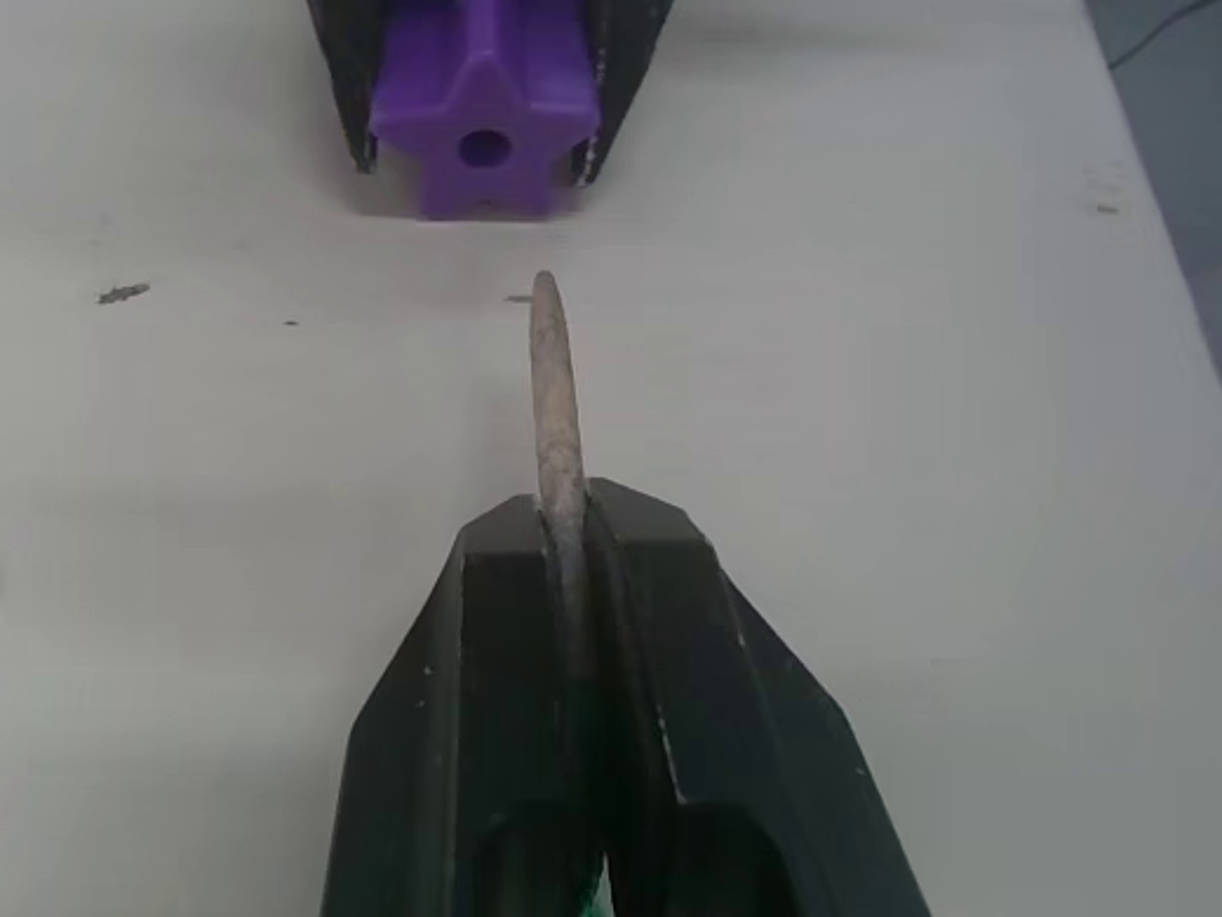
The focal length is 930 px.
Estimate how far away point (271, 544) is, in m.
0.12
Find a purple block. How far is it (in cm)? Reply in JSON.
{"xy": [487, 95], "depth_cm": 12.5}
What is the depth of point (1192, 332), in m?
0.14
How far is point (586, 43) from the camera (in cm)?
13.2
